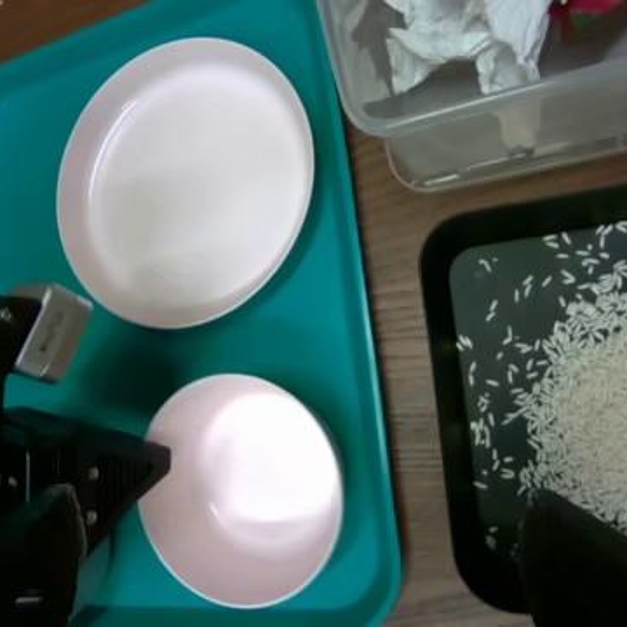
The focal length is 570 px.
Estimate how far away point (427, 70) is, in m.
0.309
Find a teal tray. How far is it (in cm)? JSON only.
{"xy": [293, 340], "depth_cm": 34.1}
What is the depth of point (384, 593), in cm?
29.9
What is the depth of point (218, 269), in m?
0.358
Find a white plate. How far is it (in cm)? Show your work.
Position in the image: (188, 155)
Edge pixels: (118, 315), (251, 50)
Apparent span = √((251 - 118)² + (315 - 50)²) = 297 px
True span ≈ 18.6 cm
Depth = focal length · true span / apparent span = 570 · 18.6 / 297 = 35.7 cm
